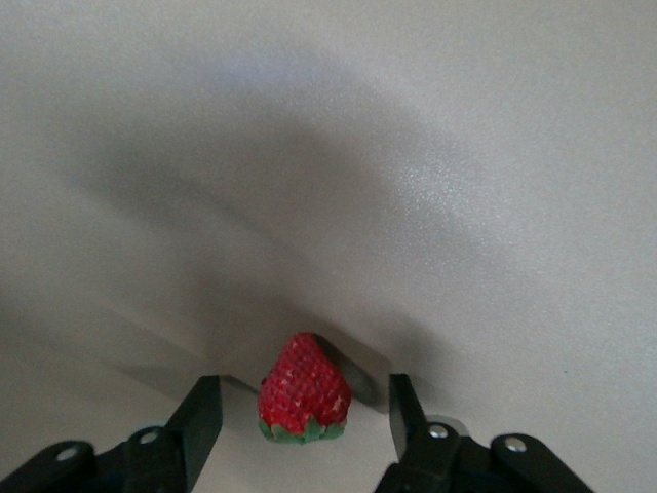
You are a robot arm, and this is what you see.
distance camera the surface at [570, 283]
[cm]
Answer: Depth: 13.8 centimetres.
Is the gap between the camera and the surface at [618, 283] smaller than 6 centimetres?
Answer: no
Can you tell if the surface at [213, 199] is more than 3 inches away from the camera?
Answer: yes
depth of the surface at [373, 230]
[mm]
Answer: The surface at [373, 230] sits about 134 millimetres away.
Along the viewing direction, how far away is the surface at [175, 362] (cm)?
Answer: 14.7 centimetres.
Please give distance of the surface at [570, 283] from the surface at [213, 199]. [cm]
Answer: Around 12.7 centimetres.
